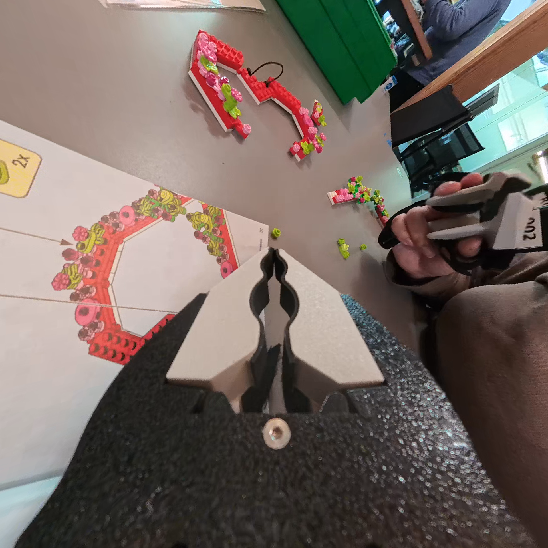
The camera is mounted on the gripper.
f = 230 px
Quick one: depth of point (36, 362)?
The camera is 7.4 centimetres from point (36, 362).

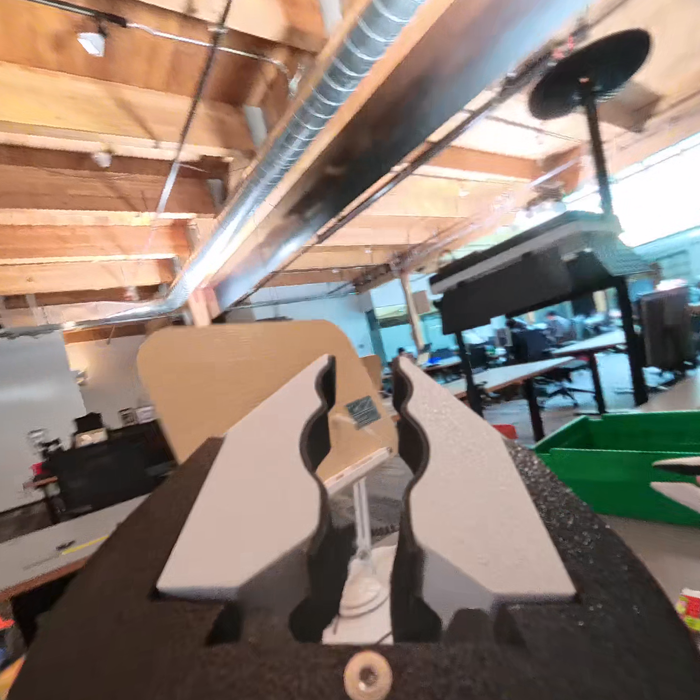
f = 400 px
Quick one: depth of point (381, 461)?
The camera is 51.8 centimetres from point (381, 461).

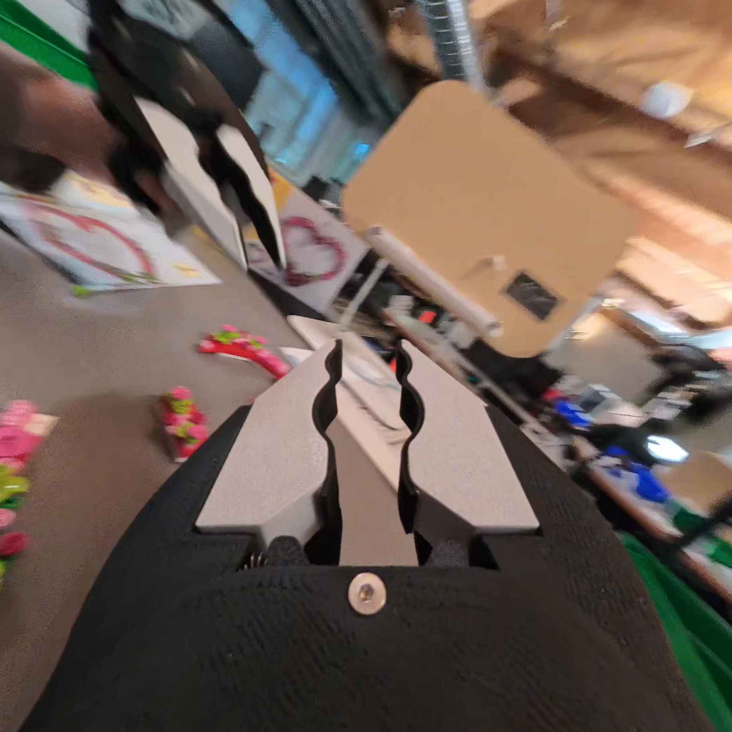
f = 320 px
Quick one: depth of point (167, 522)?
The camera is 6.4 centimetres from point (167, 522).

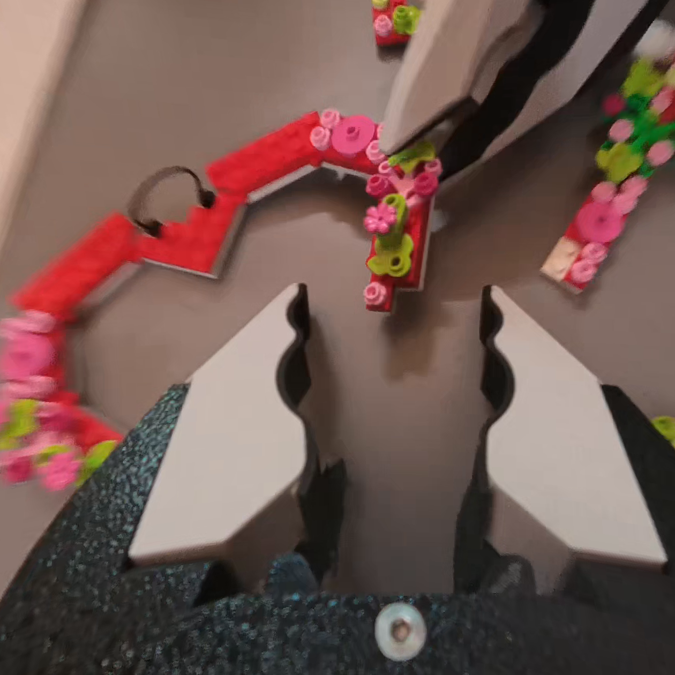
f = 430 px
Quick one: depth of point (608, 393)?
The camera is 8.3 centimetres from point (608, 393).

